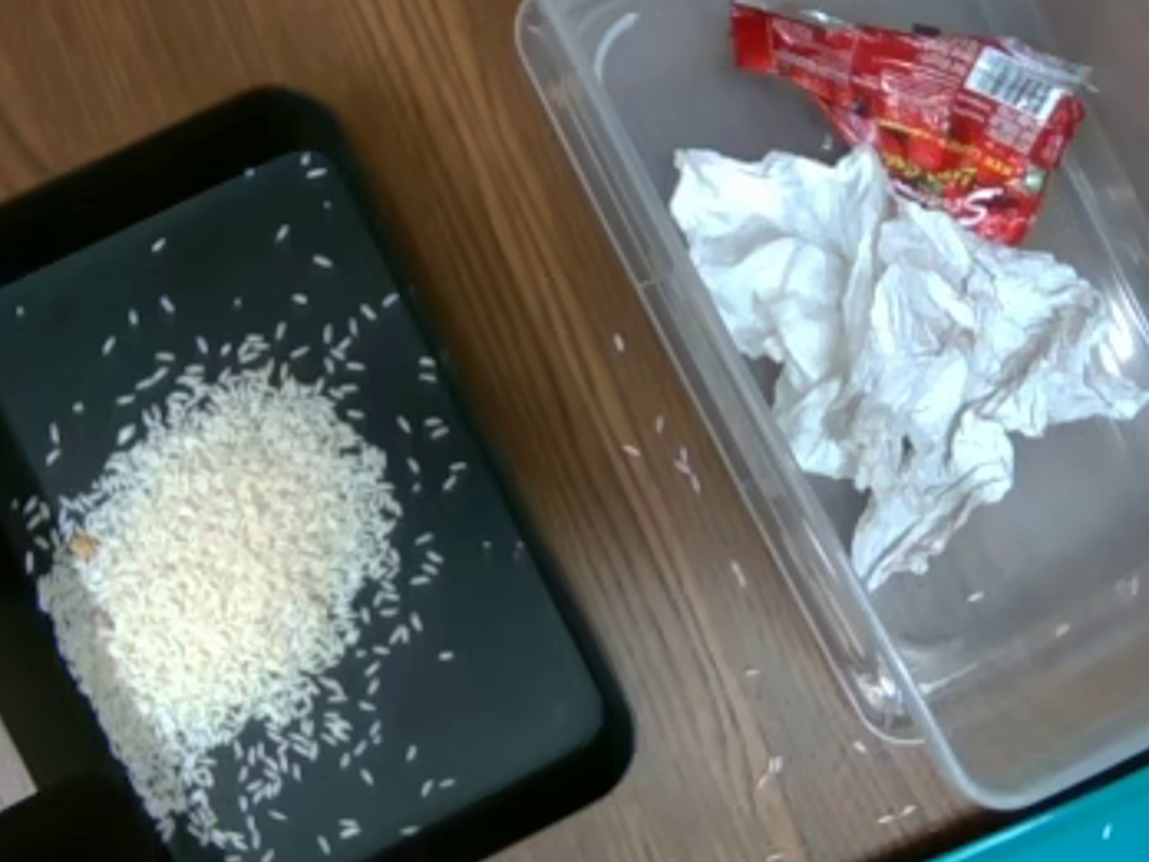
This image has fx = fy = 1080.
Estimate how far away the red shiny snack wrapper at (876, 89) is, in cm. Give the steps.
Real span ≈ 12.8 cm
Edge pixels: (734, 32), (1059, 162)
Span in the image = √((1059 − 734)² + (162 − 32)²) = 350 px
Depth = focal length × real span / span in the image = 1080 × 12.8 / 350 = 39.5 cm
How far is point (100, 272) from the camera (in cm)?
39.3
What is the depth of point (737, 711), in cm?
41.2
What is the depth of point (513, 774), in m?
0.403
